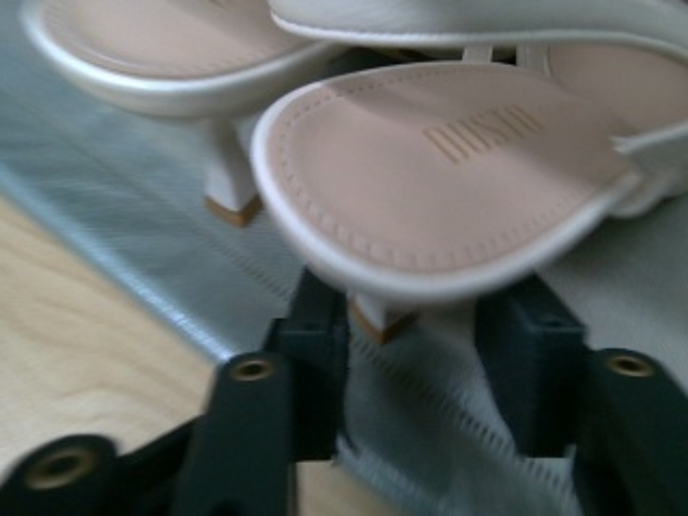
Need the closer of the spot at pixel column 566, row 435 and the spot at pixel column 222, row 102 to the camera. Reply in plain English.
Of the spot at pixel column 566, row 435 and the spot at pixel column 222, row 102, the camera is closer to the spot at pixel column 566, row 435.
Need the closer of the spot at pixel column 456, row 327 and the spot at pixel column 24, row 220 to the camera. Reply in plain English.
Of the spot at pixel column 456, row 327 and the spot at pixel column 24, row 220, the camera is closer to the spot at pixel column 456, row 327.
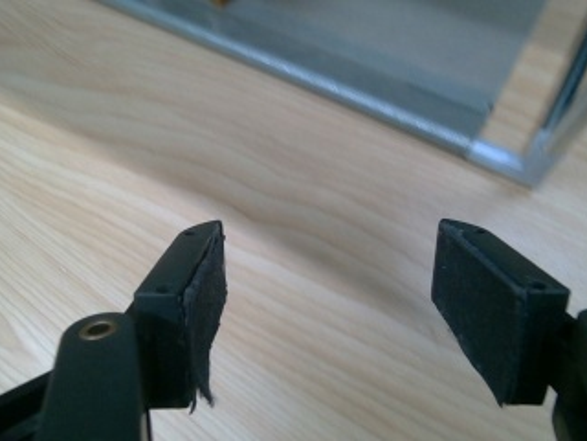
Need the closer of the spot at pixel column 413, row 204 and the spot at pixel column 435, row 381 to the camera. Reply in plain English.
Of the spot at pixel column 413, row 204 and the spot at pixel column 435, row 381, the camera is closer to the spot at pixel column 435, row 381.
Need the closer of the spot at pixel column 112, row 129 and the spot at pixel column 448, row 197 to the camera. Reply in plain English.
Of the spot at pixel column 112, row 129 and the spot at pixel column 448, row 197, the camera is closer to the spot at pixel column 448, row 197.
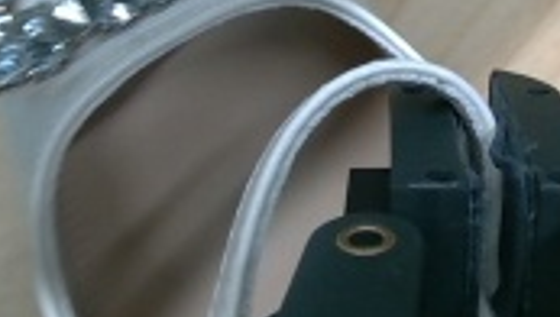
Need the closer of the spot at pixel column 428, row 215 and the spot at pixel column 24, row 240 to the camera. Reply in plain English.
Of the spot at pixel column 428, row 215 and the spot at pixel column 24, row 240, the camera is closer to the spot at pixel column 428, row 215.
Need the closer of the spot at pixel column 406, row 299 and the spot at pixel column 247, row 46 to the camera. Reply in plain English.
Of the spot at pixel column 406, row 299 and the spot at pixel column 247, row 46, the camera is closer to the spot at pixel column 406, row 299.
